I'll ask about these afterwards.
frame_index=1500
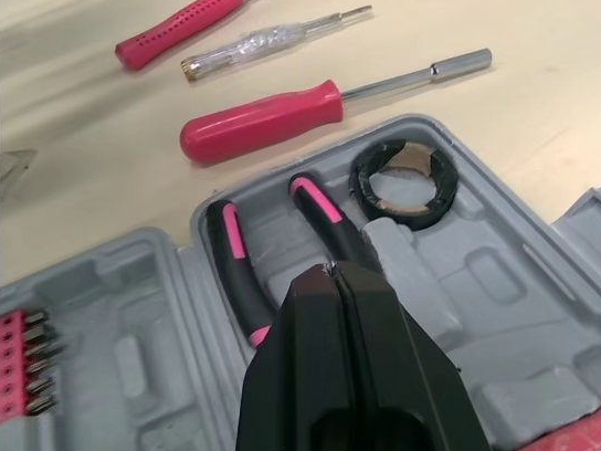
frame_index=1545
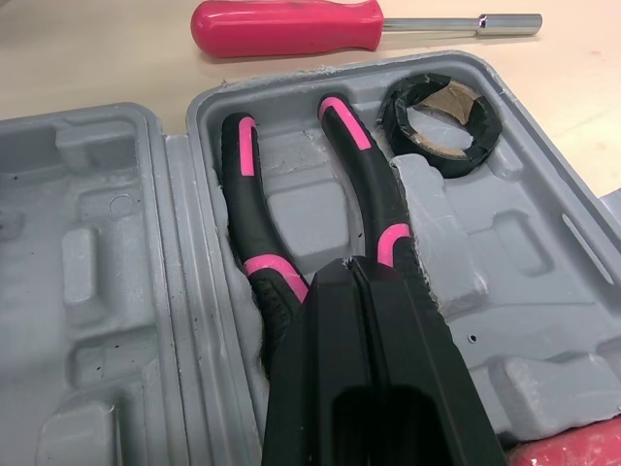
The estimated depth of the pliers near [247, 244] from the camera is 0.114 m.
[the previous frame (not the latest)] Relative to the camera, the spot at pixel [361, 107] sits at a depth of 0.257 m.
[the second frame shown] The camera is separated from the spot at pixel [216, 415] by 0.088 m.
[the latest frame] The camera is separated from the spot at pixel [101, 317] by 0.103 m.
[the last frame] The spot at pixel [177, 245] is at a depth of 0.110 m.
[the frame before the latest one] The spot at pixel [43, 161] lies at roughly 0.269 m from the camera.
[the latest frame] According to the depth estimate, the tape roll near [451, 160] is 0.136 m from the camera.
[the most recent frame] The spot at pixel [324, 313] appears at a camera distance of 0.068 m.
